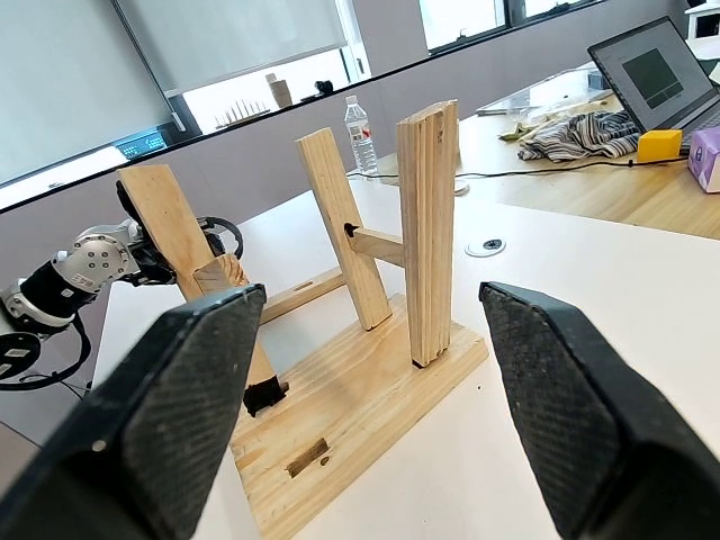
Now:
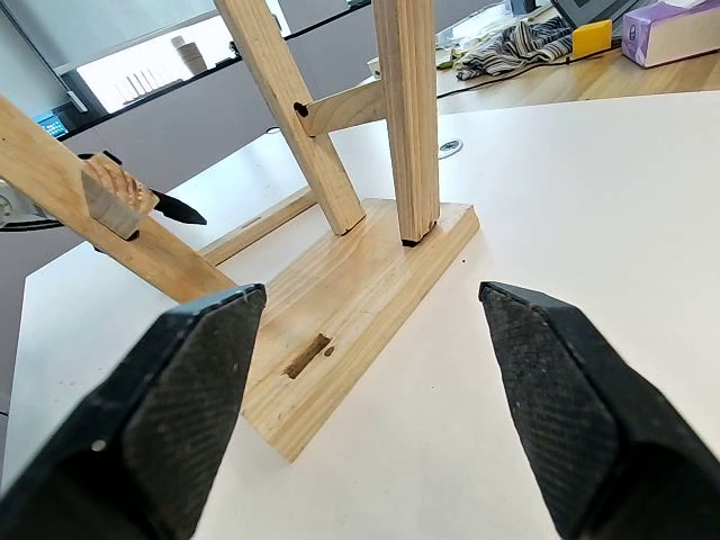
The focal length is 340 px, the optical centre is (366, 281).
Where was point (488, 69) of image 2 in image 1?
[550, 154]
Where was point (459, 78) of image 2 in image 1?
[520, 156]
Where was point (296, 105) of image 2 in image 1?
[346, 225]
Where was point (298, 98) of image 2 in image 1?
[349, 220]
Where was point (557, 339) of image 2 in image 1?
on the gripper
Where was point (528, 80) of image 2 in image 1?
[588, 176]
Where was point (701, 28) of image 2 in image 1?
out of view
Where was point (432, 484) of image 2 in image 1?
out of view
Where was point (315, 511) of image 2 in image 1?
out of view
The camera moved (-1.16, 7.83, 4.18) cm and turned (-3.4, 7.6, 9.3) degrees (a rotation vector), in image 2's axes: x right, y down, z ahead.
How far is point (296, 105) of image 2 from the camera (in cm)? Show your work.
In image 1: (346, 225)
Lens distortion: small
With the camera's turn undone = (346, 225) rotated by (3.4, -7.6, -9.3) degrees = (289, 211)
Disparity in y = 211 - 105 = 106 px
Pixels from centre = 211 - 281 = -70 px
Depth = (focal length * move down - pixels from centre * move ahead) / disparity = (340 * 7.83 - (-70) * 4.18) / 106 = (2662.2 - (-292.6)) / 106 = 2954.8 / 106 = 27.9 cm
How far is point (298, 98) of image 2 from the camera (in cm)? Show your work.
In image 1: (349, 220)
Lens distortion: small
With the camera's turn undone = (349, 220) rotated by (3.4, -7.6, -9.3) degrees = (291, 205)
Disparity in y = 205 - 98 = 107 px
Pixels from centre = 205 - 281 = -76 px
Depth = (focal length * move down - pixels from centre * move ahead) / disparity = (340 * 7.83 - (-76) * 4.18) / 107 = (2662.2 - (-317.68)) / 107 = 2979.88 / 107 = 27.8 cm
